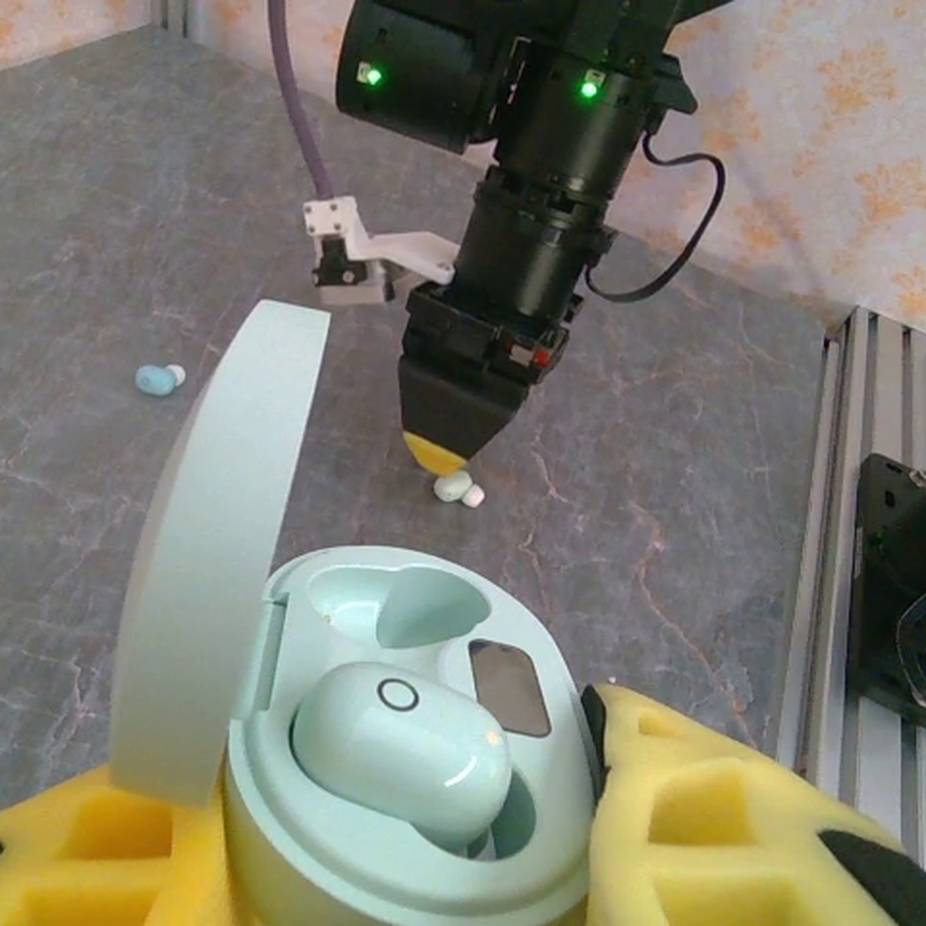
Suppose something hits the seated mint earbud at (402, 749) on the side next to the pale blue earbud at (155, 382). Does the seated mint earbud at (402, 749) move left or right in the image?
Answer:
right
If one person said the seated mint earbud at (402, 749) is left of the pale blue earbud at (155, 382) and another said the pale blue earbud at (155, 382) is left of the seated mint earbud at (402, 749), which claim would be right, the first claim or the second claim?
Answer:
the second claim
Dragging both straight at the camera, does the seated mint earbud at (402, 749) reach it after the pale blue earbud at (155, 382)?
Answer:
no
